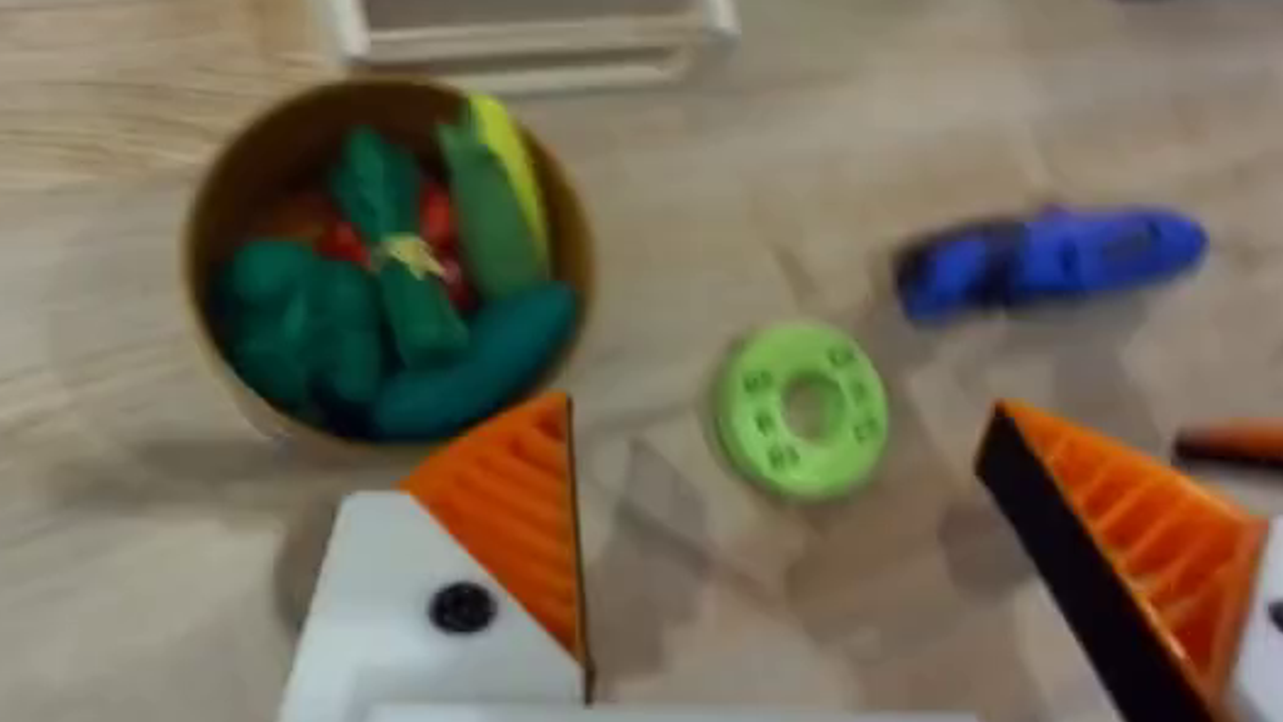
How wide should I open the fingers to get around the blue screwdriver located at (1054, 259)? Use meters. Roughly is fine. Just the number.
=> 0.05
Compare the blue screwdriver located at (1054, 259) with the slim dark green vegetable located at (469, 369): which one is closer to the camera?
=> slim dark green vegetable
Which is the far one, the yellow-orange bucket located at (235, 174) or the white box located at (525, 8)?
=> white box
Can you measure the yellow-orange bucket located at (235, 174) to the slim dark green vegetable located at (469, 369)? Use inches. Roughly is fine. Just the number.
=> 4
